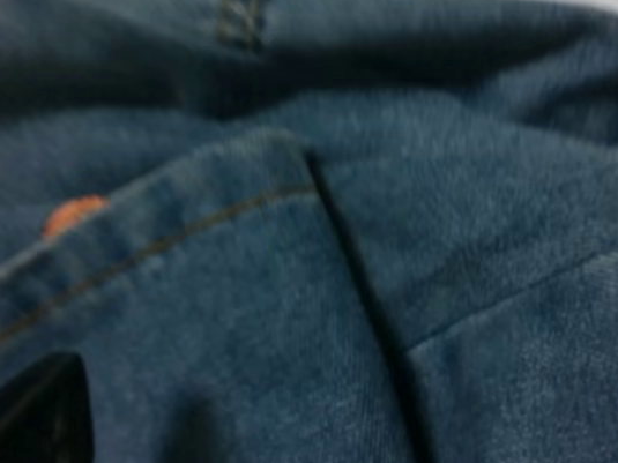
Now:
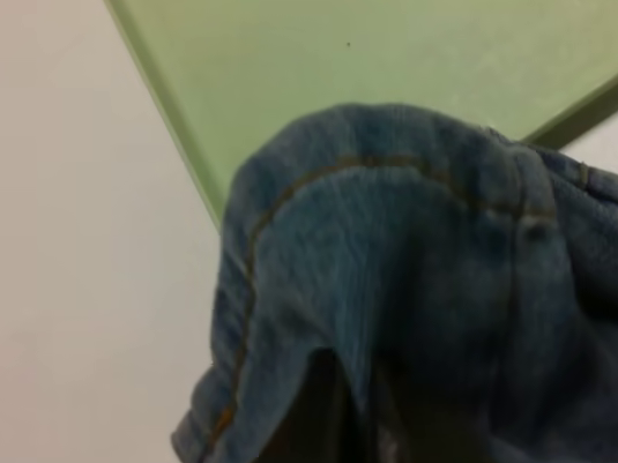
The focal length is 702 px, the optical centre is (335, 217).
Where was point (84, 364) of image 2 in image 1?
out of view
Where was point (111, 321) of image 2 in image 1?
out of view
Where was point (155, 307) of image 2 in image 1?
out of view
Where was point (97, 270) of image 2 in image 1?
out of view
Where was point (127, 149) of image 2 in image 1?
out of view
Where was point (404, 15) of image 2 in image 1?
out of view
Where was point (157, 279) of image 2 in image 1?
out of view
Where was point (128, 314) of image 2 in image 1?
out of view
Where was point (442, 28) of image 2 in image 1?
out of view
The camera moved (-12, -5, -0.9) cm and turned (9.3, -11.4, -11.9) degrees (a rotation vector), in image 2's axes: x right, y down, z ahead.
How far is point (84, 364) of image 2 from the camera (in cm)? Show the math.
In image 1: out of view, so can't triangulate
Estimated depth ≈ 28.8 cm
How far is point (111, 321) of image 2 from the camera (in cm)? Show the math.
In image 1: out of view, so can't triangulate
Estimated depth ≈ 28.7 cm
